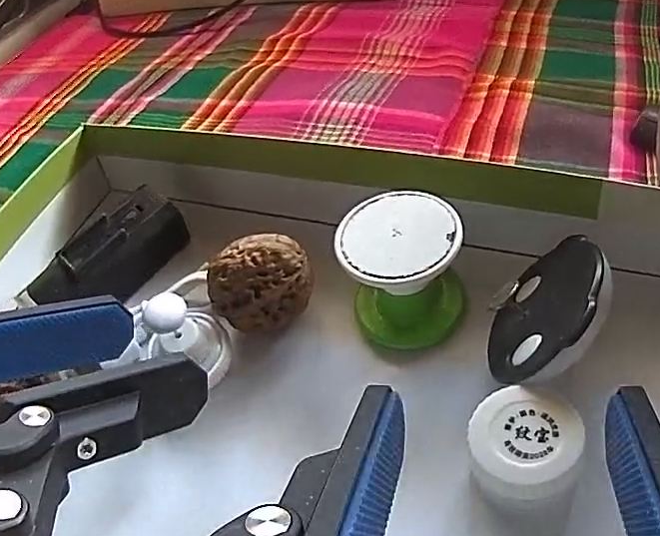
**How far back from pixel (462,468) is pixel (414,73) along the optical axis? Reply in plain English.**
Along the optical axis, pixel (414,73) is offset behind pixel (462,468) by 0.138 m.

**How far does pixel (214,504) lie from the point of view of this shot? Reply in plain English.**
The estimated depth of pixel (214,504) from the camera is 0.153 m.

**the camera and pixel (567,267) more than 0.1 m apart? (yes/no)**
yes

**Of pixel (291,410) and pixel (537,362), which sits deeper in the scene? Reply in plain English.**
Depth comparison of pixel (291,410) and pixel (537,362): the farther is pixel (291,410).

